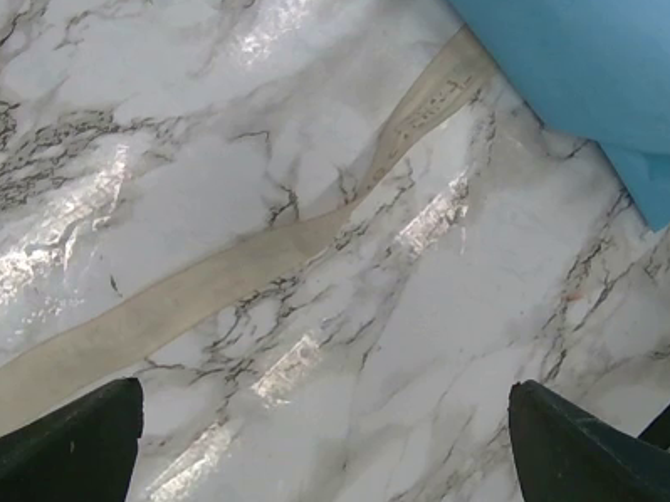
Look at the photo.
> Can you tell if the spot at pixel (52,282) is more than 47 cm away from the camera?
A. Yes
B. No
B. No
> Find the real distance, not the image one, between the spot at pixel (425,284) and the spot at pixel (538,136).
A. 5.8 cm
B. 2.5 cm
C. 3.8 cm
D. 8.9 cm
D. 8.9 cm
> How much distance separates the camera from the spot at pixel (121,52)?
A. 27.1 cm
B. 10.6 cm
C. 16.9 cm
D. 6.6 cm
A. 27.1 cm
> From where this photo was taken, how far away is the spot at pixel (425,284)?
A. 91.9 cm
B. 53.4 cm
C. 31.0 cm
C. 31.0 cm
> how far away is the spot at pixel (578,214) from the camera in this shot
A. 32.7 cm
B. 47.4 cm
A. 32.7 cm
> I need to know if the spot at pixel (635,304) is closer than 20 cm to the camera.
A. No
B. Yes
A. No
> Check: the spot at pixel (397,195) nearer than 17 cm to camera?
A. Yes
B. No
B. No
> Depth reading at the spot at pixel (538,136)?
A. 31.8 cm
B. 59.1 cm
A. 31.8 cm
